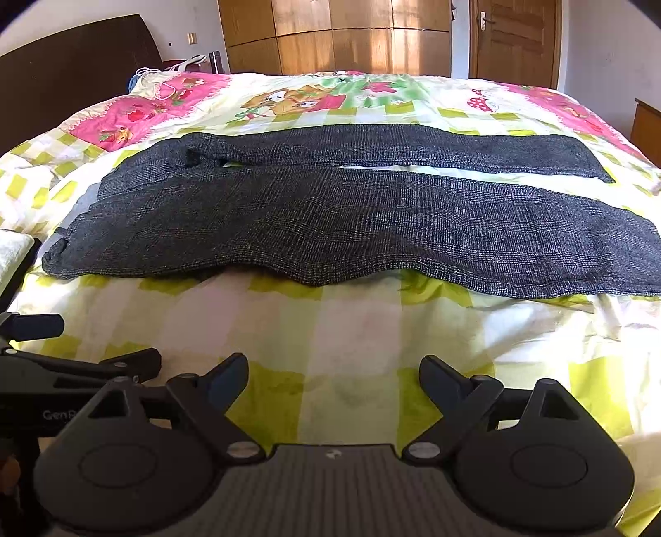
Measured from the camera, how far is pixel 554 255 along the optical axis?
21.8 centimetres

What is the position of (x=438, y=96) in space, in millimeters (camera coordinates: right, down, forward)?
(247, -436, 585)

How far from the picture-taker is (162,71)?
105.5cm

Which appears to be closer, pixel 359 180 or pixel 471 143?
pixel 359 180

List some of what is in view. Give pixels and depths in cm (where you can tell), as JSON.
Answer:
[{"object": "dark grey checked woven pants", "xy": [331, 215], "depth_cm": 27.3}, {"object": "yellow-green checked bedspread", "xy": [351, 331], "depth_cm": 18.5}, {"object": "headboard", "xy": [62, 70]}]

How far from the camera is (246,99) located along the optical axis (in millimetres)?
754

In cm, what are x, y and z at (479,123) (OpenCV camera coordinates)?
(26.0, -28.7, 44.7)

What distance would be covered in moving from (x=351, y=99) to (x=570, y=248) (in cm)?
55.9

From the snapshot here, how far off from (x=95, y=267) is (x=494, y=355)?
0.351 metres

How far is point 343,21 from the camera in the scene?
5.037ft

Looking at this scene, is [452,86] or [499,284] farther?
[452,86]

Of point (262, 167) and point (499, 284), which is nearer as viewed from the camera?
point (499, 284)

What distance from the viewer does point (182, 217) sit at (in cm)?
28.9

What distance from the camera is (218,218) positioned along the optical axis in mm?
280

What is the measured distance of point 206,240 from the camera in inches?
10.03

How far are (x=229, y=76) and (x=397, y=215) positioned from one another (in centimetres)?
120.5

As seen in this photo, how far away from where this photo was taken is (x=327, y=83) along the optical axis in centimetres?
78.8

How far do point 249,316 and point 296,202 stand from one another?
134mm
